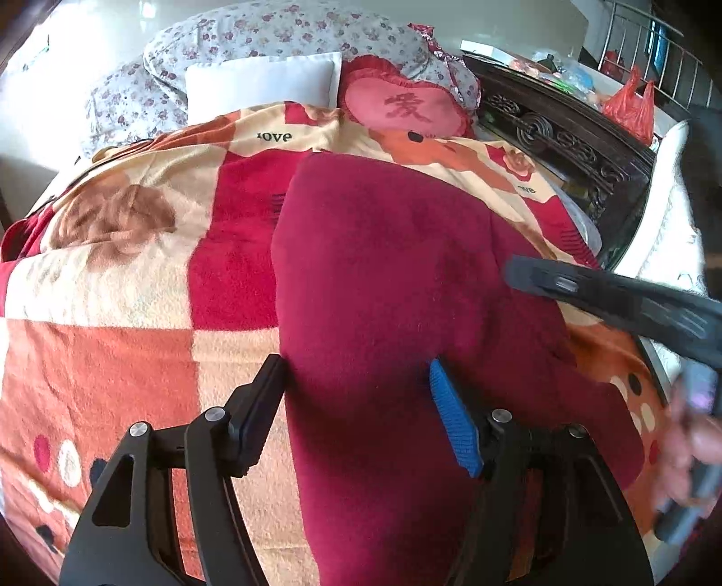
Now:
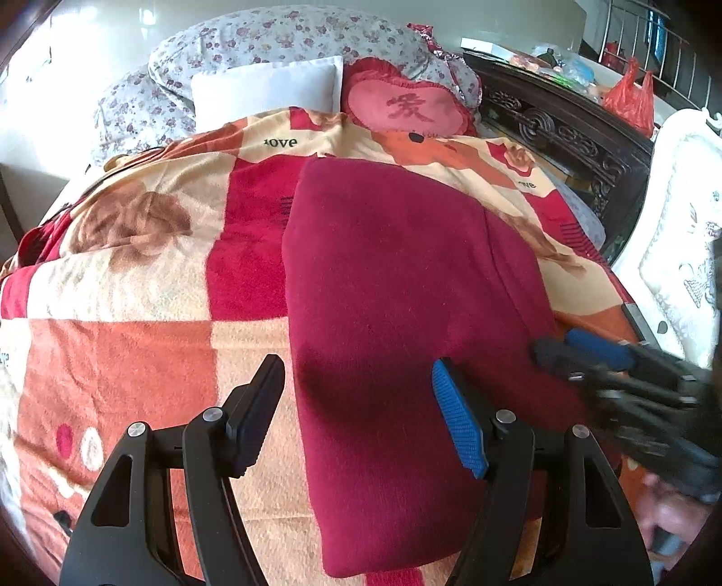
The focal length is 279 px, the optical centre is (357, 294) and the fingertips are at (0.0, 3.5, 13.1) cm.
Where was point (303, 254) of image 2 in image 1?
[295, 254]
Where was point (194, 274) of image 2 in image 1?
[174, 276]
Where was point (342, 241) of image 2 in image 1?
[339, 242]
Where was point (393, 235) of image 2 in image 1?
[394, 237]
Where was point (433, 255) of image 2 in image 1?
[437, 259]
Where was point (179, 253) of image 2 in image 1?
[160, 251]
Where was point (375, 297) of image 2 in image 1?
[375, 302]
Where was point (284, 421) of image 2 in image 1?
[274, 444]
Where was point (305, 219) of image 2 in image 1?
[299, 217]
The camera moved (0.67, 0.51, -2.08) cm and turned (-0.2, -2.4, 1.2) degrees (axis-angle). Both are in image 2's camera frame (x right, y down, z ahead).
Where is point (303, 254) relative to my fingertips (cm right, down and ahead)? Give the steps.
In image 1: (295, 254)
Lens distortion: small
Corrected for the turn = (295, 254) rotated by (0.2, 2.4, -1.2) degrees = (306, 255)
Shift in x = 306 − 303 = 3 px, too small to triangulate
Depth by eye ≈ 15.3 cm
Right of the camera = (x − centre x) × depth / focal length = (303 − 357) × 15.3 / 279 = -3.0 cm
Down from the camera = (y − centre y) × depth / focal length = (254 − 294) × 15.3 / 279 = -2.2 cm
Offset = (right, down, depth) − fingertips = (-3.0, -2.2, 15.3) − (0.0, 3.5, 13.1) = (-3.0, -5.7, 2.2) cm
Between the fingers? no
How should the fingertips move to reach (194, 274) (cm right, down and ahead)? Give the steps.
In image 1: (174, 276)
Lens distortion: too large to triangulate
Depth by eye ≈ 18.6 cm
Right of the camera ≈ -12.4 cm
Down from the camera ≈ -1.6 cm
Offset = (right, down, depth) − fingertips = (-12.4, -1.6, 18.6) − (0.0, 3.5, 13.1) = (-12.4, -5.1, 5.5) cm
Between the fingers? no
